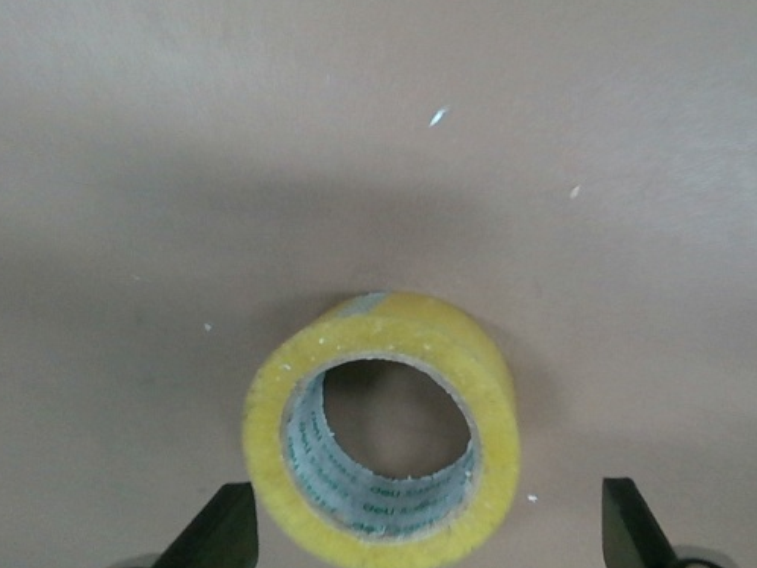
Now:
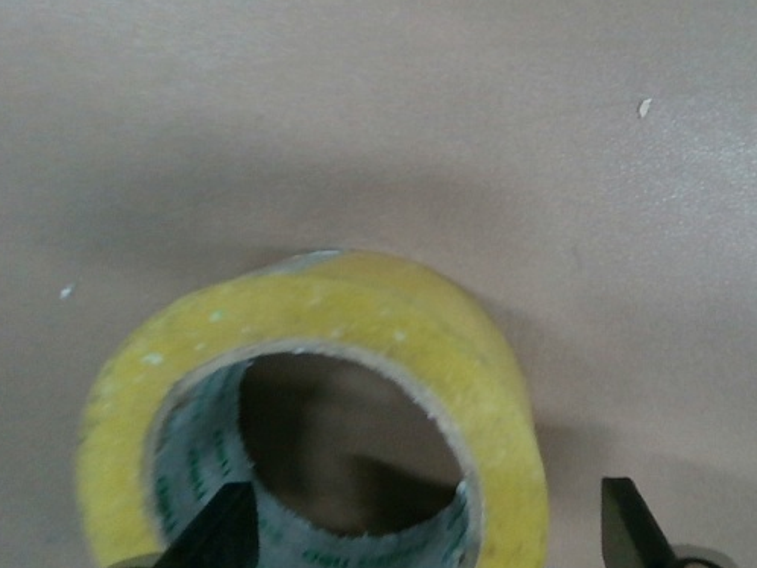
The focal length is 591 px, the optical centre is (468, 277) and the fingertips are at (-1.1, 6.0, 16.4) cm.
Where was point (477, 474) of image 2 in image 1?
[477, 426]
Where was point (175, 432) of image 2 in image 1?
[295, 410]
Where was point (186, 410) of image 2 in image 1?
[300, 397]
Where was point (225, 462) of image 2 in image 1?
[318, 431]
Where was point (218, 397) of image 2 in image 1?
[313, 389]
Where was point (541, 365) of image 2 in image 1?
[518, 358]
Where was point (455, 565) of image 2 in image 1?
[467, 483]
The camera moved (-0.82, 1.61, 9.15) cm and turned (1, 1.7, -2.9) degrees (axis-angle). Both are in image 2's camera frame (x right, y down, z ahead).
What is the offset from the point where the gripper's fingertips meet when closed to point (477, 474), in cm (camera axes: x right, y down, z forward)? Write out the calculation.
In image 1: (477, 426)
Lens distortion: small
Without the rotation = (477, 426) rotated by (-1, -1.7, 2.9) degrees = (452, 437)
Shift in y = 437 − 474 = -37 px
Pixels from centre = 437 − 277 = 160 px
Depth = (focal length × move down − pixels from centre × move ahead) ÷ shift = (591 × 1.61 − 160 × 9.15) ÷ (-37) = (951.51 − 1464) ÷ (-37) = -512.49 ÷ (-37) = 13.9 cm
Right of the camera = (x − centre x) × depth ÷ focal length = (477 − 468) × 13.9 ÷ 591 = 0.2 cm
Down from the camera = (y − centre y) × depth ÷ focal length = (474 − 277) × 13.9 ÷ 591 = 4.6 cm
From the fingertips = (right, down, depth) − fingertips = (0.2, 4.6, 13.9) − (-1.1, 6.0, 16.4) = (1.3, -1.4, -2.5) cm
Would the fingertips close on that exact spot? maybe
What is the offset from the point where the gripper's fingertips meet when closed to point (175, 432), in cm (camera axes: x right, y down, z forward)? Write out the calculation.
In image 1: (295, 410)
Lens distortion: small
Without the rotation = (295, 410) rotated by (-1, -1.7, 2.9) degrees = (268, 413)
Shift in x = 268 − 175 = 93 px
Pixels from centre = 268 − 468 = -200 px
Depth = (focal length × move right − pixels from centre × move ahead) ÷ shift = (591 × (-0.82) − (-200) × 9.15) ÷ 93 = (-484.62 − (-1830)) ÷ 93 = 1345.38 ÷ 93 = 14.5 cm
Right of the camera = (x − centre x) × depth ÷ focal length = (175 − 468) × 14.5 ÷ 591 = -7.2 cm
Down from the camera = (y − centre y) × depth ÷ focal length = (432 − 277) × 14.5 ÷ 591 = 3.8 cm
From the fingertips = (right, down, depth) − fingertips = (-7.2, 3.8, 14.5) − (-1.1, 6.0, 16.4) = (-6.1, -2.2, -1.9) cm
Would the fingertips close on that exact spot? no
